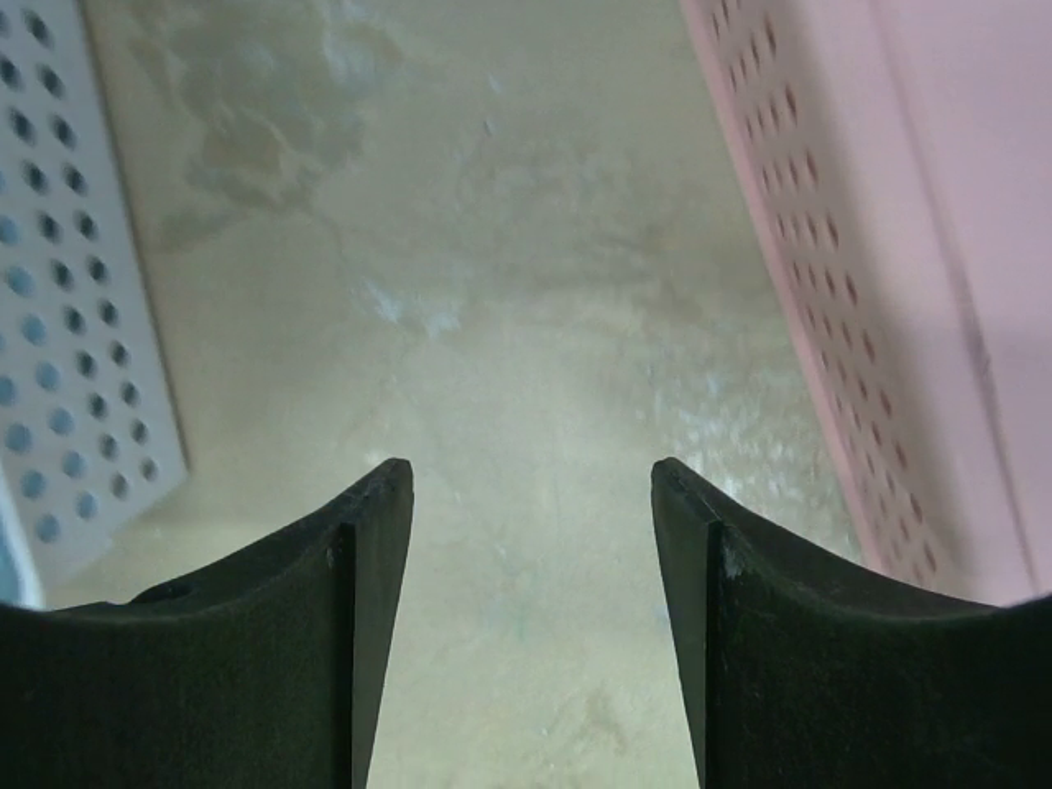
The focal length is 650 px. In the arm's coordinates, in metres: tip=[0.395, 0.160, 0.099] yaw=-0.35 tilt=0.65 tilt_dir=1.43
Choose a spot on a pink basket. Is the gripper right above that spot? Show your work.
Pink basket: pixel (885, 122)
Going straight down, the gripper lands at: (571, 384)
Gap right in the picture: about 0.095 m
Gap up in the picture: about 0.086 m
Picture right, in the arm's axes = (cos(yaw), sin(yaw)) = (cos(-0.35), sin(-0.35)) = (0.939, -0.343)
Picture up, in the arm's axes = (-sin(yaw), cos(yaw)) = (0.343, 0.939)
Move = gap right * picture right + gap up * picture up = 0.095 * (0.939, -0.343) + 0.086 * (0.343, 0.939) = (0.119, 0.048) m
New position = tip + move = (0.395, 0.160) + (0.119, 0.048) = (0.514, 0.208) m
Length of the move = sqrt(0.119^2 + 0.048^2) = 0.128 m
Lined up (within 0.02 m)? 0.128 >= 0.02, so no
